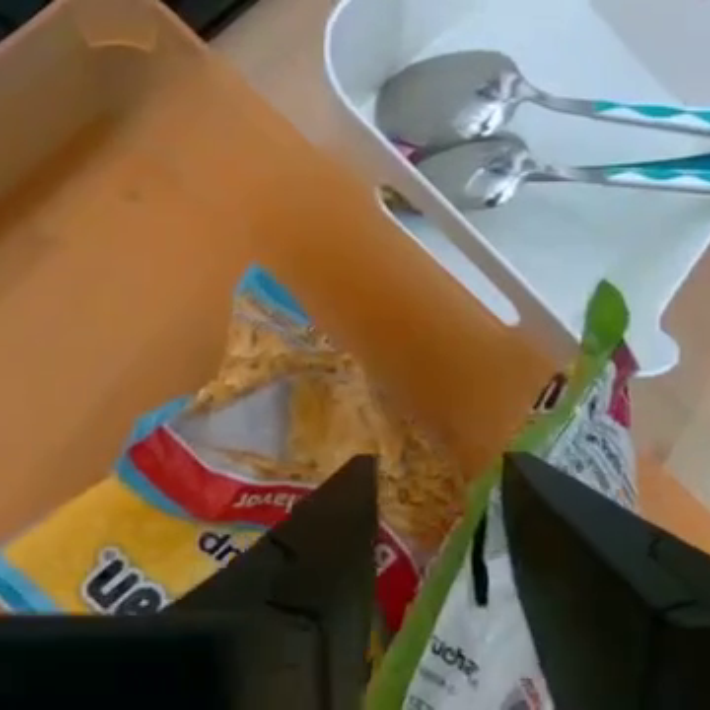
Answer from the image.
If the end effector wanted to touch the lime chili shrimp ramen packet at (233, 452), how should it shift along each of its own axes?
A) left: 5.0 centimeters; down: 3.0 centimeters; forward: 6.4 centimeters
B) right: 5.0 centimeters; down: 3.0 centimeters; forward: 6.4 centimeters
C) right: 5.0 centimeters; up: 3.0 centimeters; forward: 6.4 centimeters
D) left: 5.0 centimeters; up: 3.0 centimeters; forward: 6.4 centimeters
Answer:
A
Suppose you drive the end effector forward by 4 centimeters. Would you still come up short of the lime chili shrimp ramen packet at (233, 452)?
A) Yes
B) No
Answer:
A
